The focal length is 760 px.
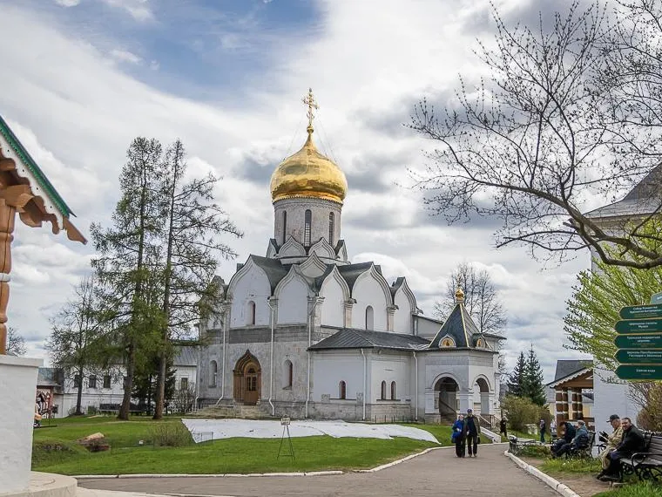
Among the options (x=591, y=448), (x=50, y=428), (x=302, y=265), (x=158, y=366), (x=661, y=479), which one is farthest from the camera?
(x=302, y=265)

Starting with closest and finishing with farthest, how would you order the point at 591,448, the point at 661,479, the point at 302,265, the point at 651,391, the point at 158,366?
the point at 661,479
the point at 651,391
the point at 591,448
the point at 158,366
the point at 302,265

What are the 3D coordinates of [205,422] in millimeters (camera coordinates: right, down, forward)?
(-5001, 6904, 29920)

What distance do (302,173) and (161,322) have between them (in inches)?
649

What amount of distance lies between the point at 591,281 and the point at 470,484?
4.31 meters

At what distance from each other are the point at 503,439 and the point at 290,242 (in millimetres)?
17549

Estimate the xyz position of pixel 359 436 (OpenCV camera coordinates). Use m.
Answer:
(0.90, 6.04, 24.53)

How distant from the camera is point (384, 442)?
23711 mm

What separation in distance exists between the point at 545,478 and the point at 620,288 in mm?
3921

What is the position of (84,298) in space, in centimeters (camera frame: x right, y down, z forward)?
(-1487, 302, 4498)

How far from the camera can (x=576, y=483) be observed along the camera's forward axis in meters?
13.8

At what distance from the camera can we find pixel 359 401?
36950 mm

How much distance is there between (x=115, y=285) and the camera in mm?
31272

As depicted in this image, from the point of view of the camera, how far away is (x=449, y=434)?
102ft

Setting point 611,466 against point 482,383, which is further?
point 482,383

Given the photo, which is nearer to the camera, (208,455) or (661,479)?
(661,479)

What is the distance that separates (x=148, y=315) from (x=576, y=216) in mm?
23119

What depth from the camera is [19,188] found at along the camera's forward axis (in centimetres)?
793

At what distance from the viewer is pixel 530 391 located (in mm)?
50831

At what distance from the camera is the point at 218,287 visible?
3380 centimetres

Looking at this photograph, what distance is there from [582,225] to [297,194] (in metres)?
35.3

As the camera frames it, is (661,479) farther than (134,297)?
No

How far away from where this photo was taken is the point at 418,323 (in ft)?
148
